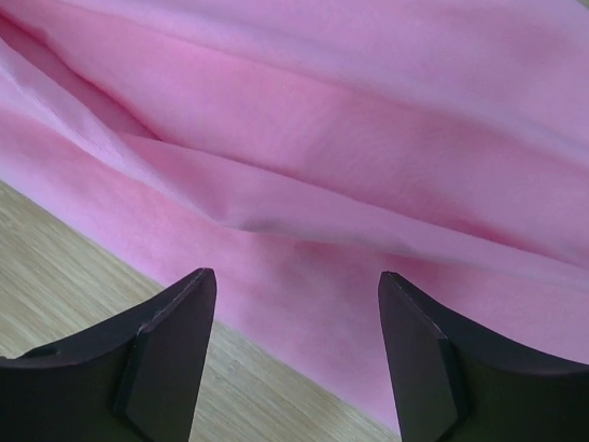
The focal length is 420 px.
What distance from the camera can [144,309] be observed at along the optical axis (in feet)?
0.34

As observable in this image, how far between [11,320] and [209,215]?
14.9 cm

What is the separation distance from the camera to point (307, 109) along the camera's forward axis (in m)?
0.18

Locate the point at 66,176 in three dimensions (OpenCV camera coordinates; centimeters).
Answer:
(-10.5, -2.1, 19.6)

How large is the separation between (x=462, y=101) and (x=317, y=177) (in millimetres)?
67

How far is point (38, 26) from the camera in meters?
0.19

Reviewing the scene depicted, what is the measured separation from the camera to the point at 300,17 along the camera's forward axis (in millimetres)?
178

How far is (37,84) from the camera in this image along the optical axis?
0.17 meters

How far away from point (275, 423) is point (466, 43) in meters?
0.19

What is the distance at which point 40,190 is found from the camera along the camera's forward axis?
0.20 meters

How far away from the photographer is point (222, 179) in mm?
172

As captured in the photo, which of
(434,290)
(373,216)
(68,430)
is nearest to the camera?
(68,430)

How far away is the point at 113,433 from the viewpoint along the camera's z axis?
0.07m

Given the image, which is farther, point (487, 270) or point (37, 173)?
point (37, 173)

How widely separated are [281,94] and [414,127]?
0.06 meters

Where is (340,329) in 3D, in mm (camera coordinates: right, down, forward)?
(21, 49, 191)

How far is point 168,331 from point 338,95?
12.2cm

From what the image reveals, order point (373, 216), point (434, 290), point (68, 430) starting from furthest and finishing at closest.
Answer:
point (434, 290)
point (373, 216)
point (68, 430)

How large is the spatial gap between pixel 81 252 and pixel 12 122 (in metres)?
0.07

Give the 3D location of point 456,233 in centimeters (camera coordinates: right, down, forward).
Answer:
(6.2, 0.5, 16.0)

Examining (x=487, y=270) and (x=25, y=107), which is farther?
(x=25, y=107)

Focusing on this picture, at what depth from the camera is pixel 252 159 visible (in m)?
0.19

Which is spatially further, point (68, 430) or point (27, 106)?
point (27, 106)
